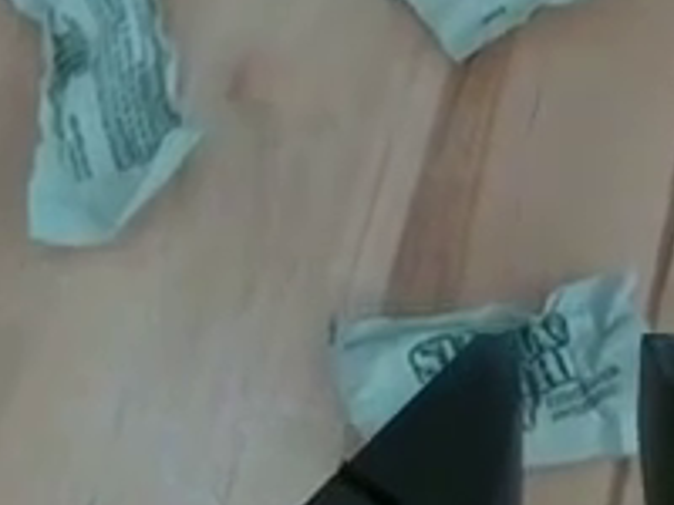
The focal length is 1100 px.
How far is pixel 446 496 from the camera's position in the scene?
0.071 meters

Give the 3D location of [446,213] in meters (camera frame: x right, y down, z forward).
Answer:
(0.019, -0.007, 0.186)

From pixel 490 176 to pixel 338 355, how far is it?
4.0 centimetres

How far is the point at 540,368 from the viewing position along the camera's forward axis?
175mm

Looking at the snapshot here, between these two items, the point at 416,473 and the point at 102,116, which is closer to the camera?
the point at 416,473

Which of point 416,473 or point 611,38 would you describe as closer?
point 416,473

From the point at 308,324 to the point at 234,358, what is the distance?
13 mm

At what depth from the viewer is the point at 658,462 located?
3.75 inches

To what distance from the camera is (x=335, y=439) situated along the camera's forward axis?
0.178 m

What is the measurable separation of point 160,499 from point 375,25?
88 mm

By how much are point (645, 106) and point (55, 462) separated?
114mm

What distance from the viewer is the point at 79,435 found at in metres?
0.181

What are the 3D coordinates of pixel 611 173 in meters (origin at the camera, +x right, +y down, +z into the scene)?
(0.048, -0.014, 0.186)

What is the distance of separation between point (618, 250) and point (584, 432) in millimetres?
32

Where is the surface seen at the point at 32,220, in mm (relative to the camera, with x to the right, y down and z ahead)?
(-48, -5, 185)

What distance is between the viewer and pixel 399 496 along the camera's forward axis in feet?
0.235

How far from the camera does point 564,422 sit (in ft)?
0.567

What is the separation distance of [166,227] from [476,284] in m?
0.052

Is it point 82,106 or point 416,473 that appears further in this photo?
point 82,106

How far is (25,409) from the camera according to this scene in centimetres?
18.3

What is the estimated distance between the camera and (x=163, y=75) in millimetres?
190
